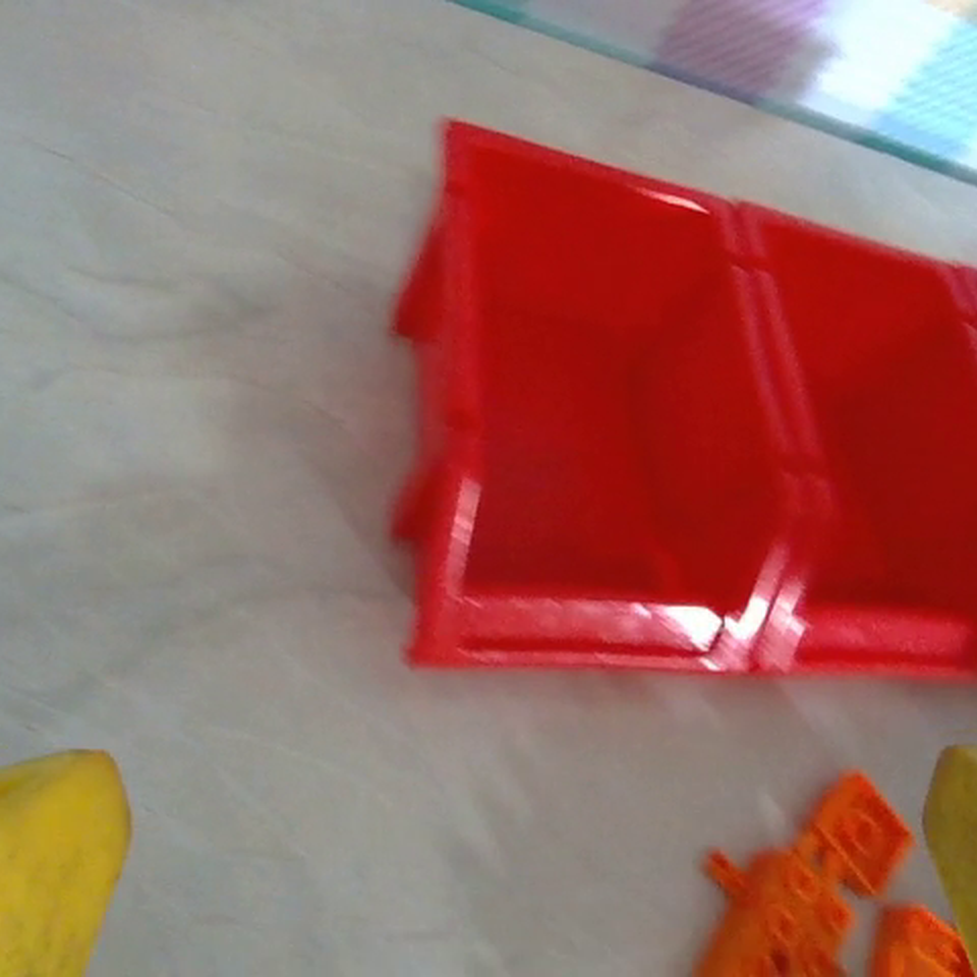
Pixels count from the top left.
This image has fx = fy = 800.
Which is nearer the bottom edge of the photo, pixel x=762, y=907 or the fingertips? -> pixel x=762, y=907
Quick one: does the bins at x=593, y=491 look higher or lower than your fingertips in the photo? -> higher
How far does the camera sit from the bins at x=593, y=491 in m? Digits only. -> 0.32
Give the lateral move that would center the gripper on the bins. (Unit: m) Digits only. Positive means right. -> +0.03
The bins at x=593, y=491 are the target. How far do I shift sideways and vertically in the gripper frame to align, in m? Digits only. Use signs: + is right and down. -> [+0.03, +0.07]
